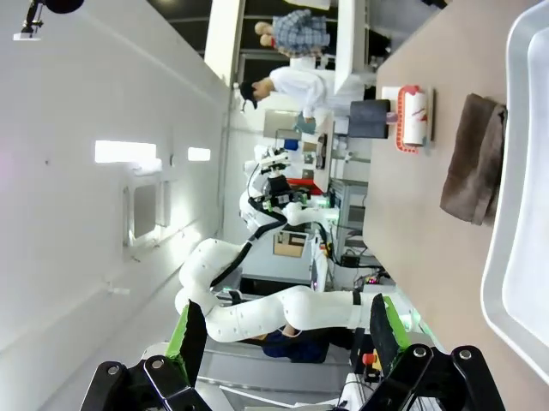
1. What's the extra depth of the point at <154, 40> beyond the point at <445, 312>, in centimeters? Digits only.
230
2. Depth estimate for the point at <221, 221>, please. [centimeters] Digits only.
632
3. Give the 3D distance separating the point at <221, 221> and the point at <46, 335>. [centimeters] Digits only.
483
